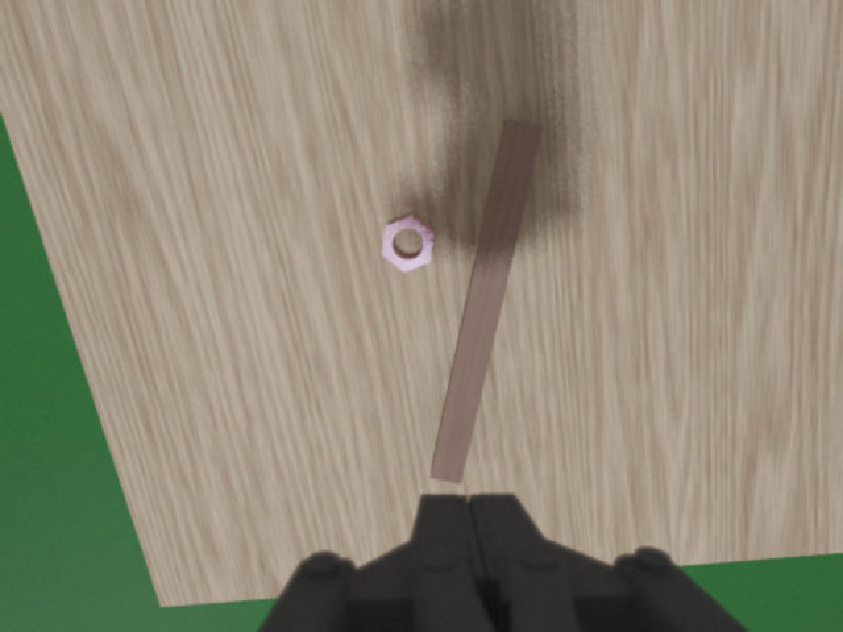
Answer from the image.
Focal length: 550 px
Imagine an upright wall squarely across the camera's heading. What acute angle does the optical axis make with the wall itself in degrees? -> About 15 degrees
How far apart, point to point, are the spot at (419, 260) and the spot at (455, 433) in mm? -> About 101 mm
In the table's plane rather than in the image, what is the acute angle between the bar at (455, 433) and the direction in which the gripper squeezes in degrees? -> About 80 degrees
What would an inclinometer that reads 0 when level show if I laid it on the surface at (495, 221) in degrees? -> About 0 degrees
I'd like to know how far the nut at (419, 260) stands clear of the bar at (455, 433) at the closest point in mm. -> About 23 mm
